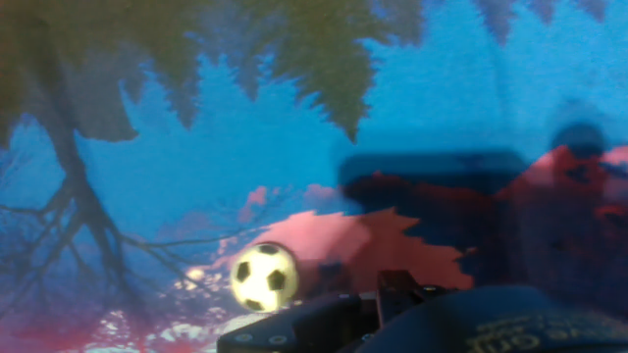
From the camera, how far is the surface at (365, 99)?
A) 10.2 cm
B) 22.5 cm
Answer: B
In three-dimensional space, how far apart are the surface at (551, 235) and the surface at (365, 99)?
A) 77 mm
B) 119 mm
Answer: B
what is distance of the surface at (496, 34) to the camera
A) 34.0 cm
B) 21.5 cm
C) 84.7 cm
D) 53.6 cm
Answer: B
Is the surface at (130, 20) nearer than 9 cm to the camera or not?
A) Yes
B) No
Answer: B
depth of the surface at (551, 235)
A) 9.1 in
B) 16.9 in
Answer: A
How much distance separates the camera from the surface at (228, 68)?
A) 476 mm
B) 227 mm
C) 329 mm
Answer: B
